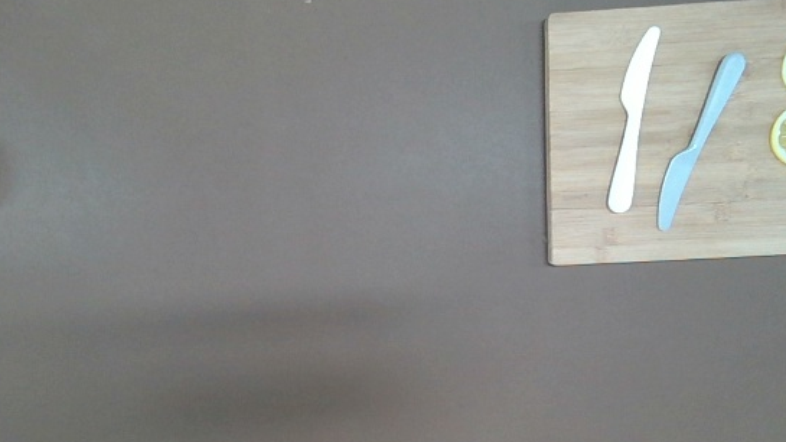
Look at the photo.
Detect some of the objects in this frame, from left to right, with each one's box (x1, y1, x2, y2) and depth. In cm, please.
white plastic knife: [607, 26, 661, 214], 52.2 cm
light blue plastic knife: [658, 52, 747, 231], 51.7 cm

